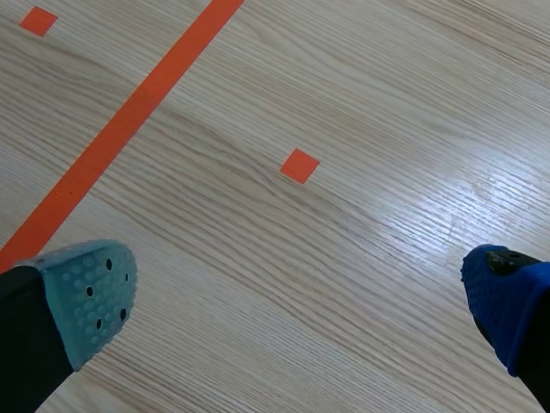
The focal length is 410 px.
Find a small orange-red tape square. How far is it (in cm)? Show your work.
Position in the image: (299, 165)
Endpoints: (290, 177), (308, 154)
Apparent span = √((308 − 290)² + (177 − 154)²) = 29 px
True span ≈ 2.0 cm
Depth = focal length × true span ÷ apparent span = 410 × 2.0 ÷ 29 = 28.3 cm
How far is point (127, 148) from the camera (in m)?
0.272
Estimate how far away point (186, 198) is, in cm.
26.5
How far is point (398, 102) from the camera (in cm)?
29.3
